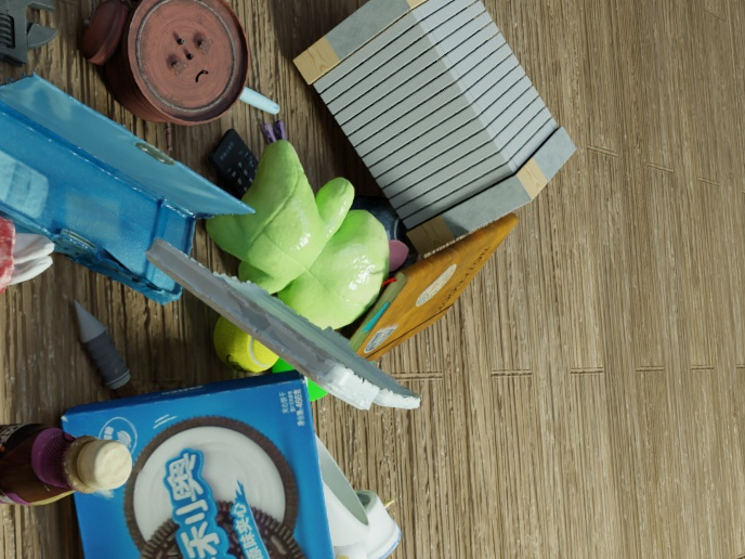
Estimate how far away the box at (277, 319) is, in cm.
80.1
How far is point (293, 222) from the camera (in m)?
0.883
